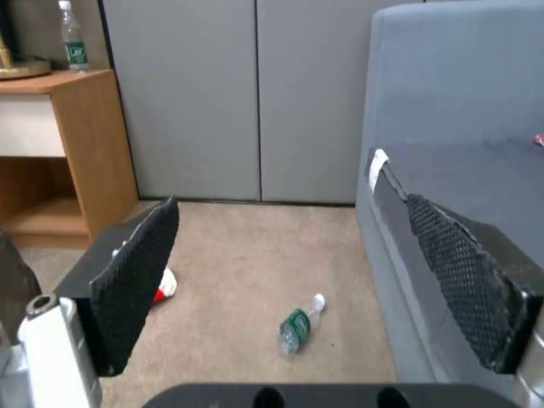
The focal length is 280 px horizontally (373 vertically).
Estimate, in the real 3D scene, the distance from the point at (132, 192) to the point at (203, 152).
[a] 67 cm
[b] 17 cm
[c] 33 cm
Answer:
c
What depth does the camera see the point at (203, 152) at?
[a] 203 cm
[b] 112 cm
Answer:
b
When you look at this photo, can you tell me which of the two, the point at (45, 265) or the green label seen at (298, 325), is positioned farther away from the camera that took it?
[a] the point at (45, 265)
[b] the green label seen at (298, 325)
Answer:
a
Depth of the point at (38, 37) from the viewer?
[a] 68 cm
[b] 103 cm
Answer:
b
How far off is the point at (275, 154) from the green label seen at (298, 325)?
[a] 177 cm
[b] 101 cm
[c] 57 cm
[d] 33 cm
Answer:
c
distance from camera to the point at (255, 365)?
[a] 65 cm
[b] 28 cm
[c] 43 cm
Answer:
a
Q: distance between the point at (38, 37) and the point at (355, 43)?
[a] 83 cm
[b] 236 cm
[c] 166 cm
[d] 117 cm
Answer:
d
